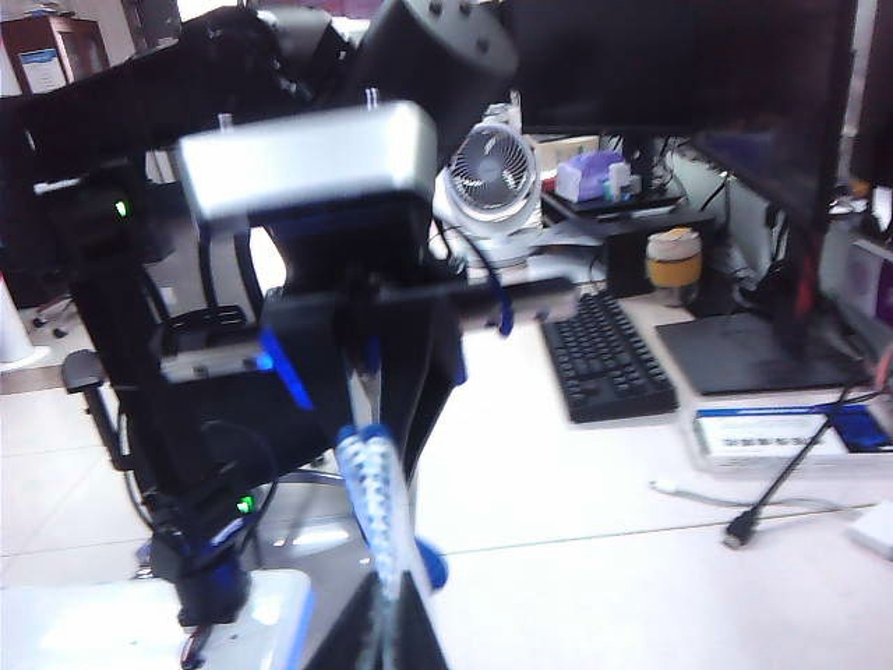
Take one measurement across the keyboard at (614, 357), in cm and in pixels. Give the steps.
True size ≈ 13.0 cm
Edge pixels: (558, 375), (647, 347)
Apparent size = √((647 - 558)² + (375 - 347)²) = 93 px
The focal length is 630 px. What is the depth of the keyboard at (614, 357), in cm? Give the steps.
Depth = focal length · true size / apparent size = 630 · 13.0 / 93 = 88.1 cm
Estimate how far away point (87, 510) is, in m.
2.08
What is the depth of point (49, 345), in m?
3.33
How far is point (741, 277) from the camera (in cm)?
109.3
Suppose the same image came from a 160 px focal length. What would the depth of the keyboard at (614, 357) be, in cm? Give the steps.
Depth = focal length · true size / apparent size = 160 · 13.0 / 93 = 22.4 cm
